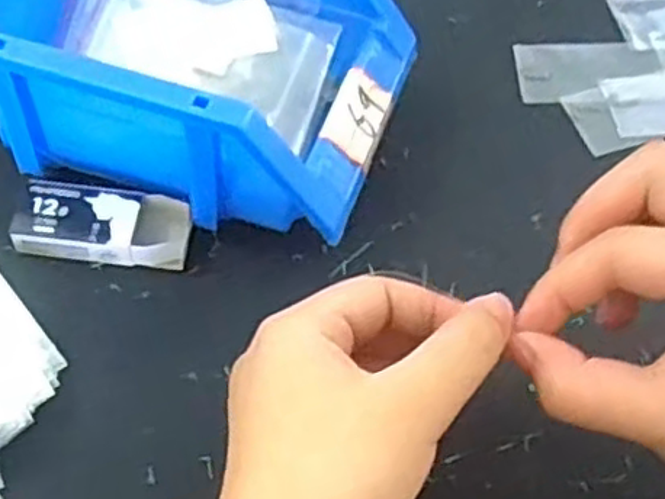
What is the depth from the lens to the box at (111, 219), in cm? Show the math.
Opposite edges: (15, 213), (190, 237)
Actual span across the view ≈ 7.9 cm
Apparent span = √((190 - 15)² + (237 - 213)²) = 177 px
Focal length ≈ 860 px
Depth = focal length · actual span / apparent span = 860 · 7.9 / 177 = 38.4 cm
